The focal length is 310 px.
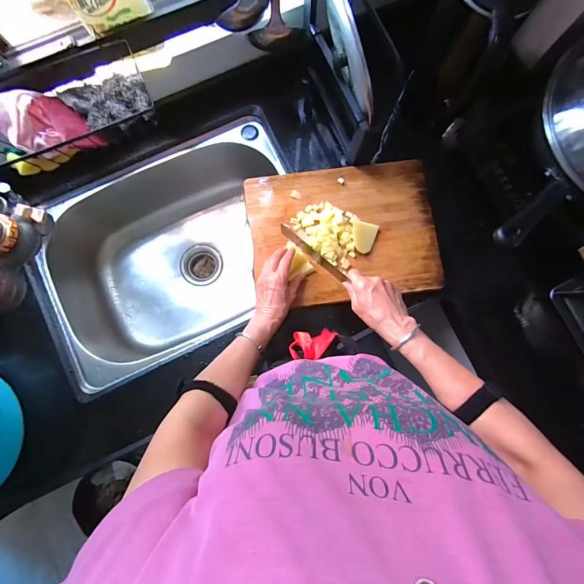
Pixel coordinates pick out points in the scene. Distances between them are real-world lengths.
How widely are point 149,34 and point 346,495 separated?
24.77 inches

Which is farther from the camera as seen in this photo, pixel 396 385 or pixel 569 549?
pixel 396 385

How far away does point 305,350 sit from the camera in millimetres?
463

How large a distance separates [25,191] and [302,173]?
55.7cm

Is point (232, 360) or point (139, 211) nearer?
point (232, 360)

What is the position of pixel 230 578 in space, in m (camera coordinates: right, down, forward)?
(-0.033, 0.155, 0.169)

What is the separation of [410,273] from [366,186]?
199mm

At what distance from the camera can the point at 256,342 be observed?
49.0 centimetres

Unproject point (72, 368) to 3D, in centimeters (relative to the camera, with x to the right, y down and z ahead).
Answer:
(-43.4, 15.2, 62.0)

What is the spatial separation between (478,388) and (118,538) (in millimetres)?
402

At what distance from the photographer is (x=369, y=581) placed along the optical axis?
0.529 feet

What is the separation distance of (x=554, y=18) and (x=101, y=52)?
0.764 m

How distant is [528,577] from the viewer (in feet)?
0.558

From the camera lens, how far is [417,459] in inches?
9.00

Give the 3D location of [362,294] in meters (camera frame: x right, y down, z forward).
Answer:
(0.109, 0.005, 0.484)

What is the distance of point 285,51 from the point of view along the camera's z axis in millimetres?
771

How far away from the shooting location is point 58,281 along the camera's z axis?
696mm

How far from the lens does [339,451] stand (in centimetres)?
23.3

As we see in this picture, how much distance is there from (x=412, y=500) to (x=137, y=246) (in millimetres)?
849

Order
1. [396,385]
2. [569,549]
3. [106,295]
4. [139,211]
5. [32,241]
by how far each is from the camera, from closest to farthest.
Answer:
[569,549]
[396,385]
[32,241]
[106,295]
[139,211]

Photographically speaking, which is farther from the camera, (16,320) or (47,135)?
(16,320)

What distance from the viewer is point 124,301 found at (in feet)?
2.684

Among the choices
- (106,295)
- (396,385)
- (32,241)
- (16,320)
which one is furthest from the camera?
(106,295)
